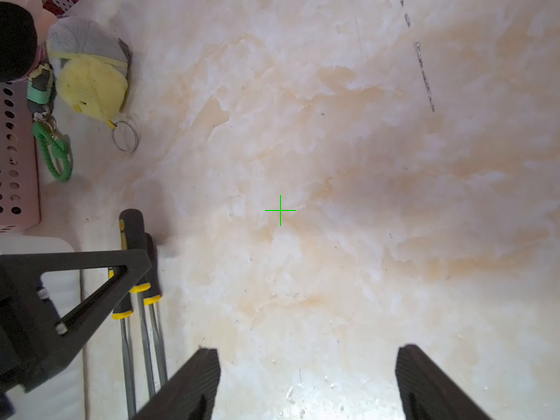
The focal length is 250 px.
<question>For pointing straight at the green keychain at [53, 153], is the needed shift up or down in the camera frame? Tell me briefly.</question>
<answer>Up, in its own frame.</answer>
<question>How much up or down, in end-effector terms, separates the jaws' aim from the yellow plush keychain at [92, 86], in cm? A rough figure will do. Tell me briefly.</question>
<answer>9 cm up relative to the gripper axis.</answer>
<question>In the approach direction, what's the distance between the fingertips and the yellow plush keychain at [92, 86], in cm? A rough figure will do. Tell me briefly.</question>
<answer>About 20 cm along the axis.</answer>
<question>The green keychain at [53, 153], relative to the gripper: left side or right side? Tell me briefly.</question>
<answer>Left, as far as I can tell.</answer>
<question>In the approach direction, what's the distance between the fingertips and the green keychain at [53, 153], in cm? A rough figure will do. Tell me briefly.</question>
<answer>Around 25 cm to go.</answer>
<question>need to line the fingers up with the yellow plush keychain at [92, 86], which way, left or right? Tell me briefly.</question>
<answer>left</answer>
